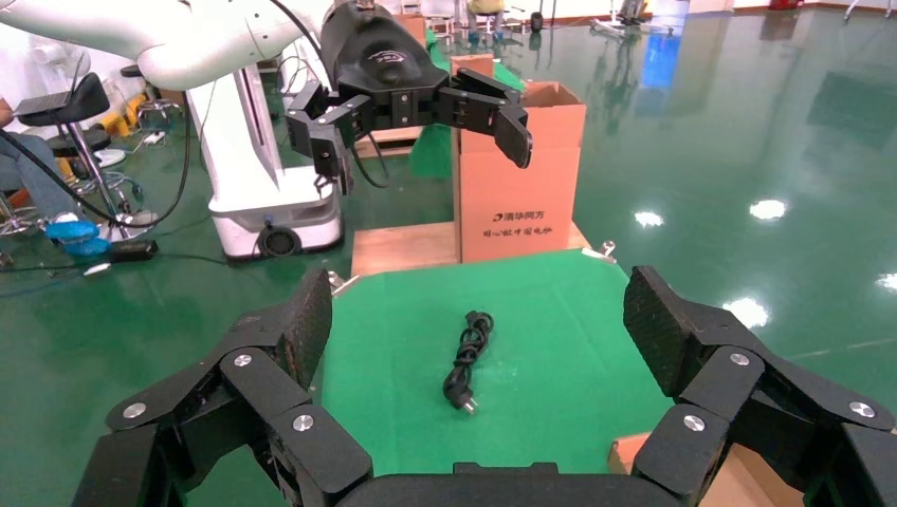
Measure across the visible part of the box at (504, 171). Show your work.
Actual span ≈ 41.5 cm
Edge pixels: (454, 174), (578, 169)
Apparent span = √((578 − 454)² + (174 − 169)²) = 124 px
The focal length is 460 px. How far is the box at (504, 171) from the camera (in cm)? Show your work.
Depth = focal length × actual span / apparent span = 460 × 41.5 / 124 = 154.0 cm
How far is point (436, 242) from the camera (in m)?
2.266
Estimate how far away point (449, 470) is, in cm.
60.1
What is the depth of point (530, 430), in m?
0.643
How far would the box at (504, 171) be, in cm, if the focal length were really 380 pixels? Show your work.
Depth = focal length × actual span / apparent span = 380 × 41.5 / 124 = 127.2 cm
